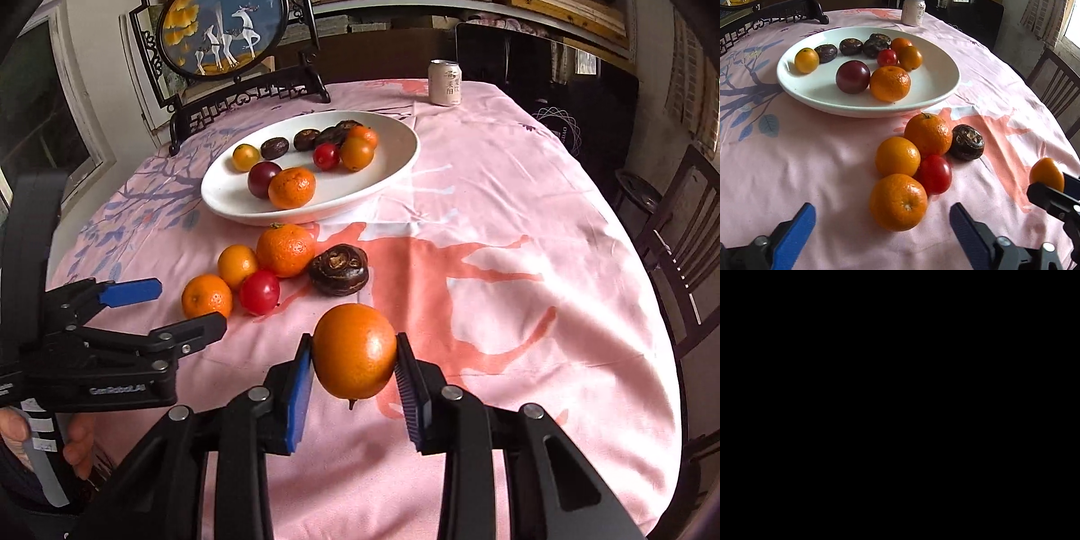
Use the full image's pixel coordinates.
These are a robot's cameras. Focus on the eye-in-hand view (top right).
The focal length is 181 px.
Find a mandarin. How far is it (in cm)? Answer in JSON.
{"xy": [898, 202], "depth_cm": 10.8}
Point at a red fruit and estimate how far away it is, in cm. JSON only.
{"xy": [936, 174], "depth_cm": 13.5}
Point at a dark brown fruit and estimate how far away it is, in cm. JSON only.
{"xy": [966, 142], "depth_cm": 16.1}
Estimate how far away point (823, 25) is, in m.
0.374
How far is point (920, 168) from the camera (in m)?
0.144
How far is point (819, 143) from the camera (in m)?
0.167
